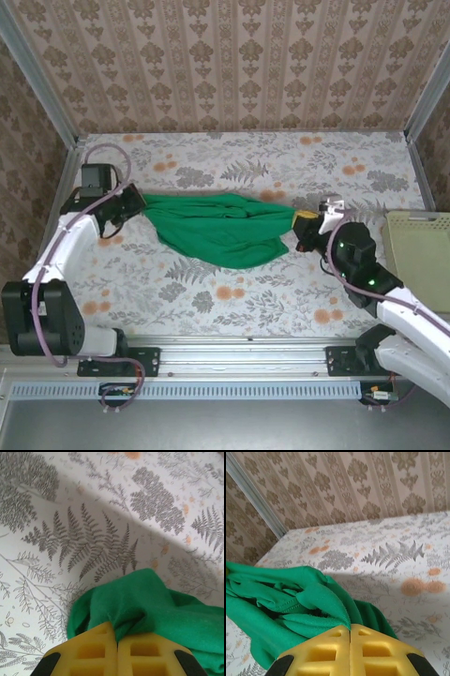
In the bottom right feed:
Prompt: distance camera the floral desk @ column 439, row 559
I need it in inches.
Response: 14.5 in

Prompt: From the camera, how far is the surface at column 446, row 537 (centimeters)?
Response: 40.6 cm

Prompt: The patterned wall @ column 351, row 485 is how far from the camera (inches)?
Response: 23.0 in

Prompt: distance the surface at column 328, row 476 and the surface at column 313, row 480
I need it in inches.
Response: 2.4 in

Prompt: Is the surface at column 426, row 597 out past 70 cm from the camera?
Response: nope

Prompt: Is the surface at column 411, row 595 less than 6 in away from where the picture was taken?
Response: nope

